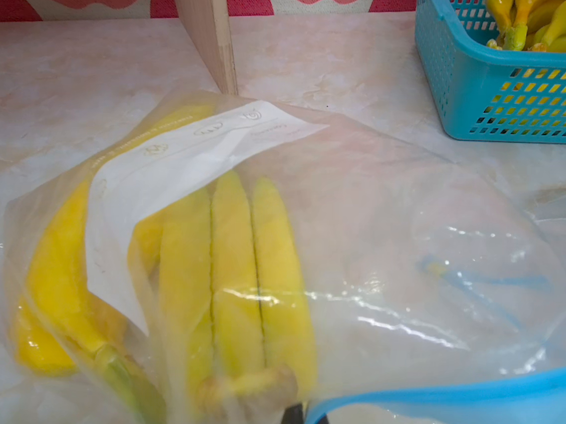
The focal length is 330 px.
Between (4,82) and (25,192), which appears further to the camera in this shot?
(4,82)

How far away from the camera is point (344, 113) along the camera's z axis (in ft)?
1.221

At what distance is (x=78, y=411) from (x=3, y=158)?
9.76 inches

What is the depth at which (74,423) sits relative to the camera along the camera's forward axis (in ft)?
0.673

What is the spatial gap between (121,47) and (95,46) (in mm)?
33

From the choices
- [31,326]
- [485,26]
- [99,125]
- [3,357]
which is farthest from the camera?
[485,26]

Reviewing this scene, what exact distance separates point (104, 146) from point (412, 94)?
1.107 ft

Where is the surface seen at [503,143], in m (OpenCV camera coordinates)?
(0.234, -0.067, 0.342)

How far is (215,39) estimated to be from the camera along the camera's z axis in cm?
34.3

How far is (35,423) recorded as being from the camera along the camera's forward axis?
20.6 cm

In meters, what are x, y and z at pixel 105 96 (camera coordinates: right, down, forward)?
(-0.195, -0.119, 0.393)

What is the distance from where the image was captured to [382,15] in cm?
50.6

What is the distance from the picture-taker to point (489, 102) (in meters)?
0.293

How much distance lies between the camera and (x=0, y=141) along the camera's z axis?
1.154 ft

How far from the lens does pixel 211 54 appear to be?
375mm

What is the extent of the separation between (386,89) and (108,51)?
34.8 centimetres

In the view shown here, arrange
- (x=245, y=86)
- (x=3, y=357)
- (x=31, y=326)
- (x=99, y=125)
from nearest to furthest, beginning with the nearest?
(x=31, y=326) < (x=3, y=357) < (x=99, y=125) < (x=245, y=86)

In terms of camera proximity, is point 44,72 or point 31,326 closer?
point 31,326

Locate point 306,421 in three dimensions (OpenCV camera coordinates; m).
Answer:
(0.006, 0.050, 0.082)

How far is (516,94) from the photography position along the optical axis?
283mm

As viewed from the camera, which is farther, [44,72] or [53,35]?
[53,35]

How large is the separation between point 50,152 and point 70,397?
225 millimetres

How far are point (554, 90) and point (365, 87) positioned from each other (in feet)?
0.615
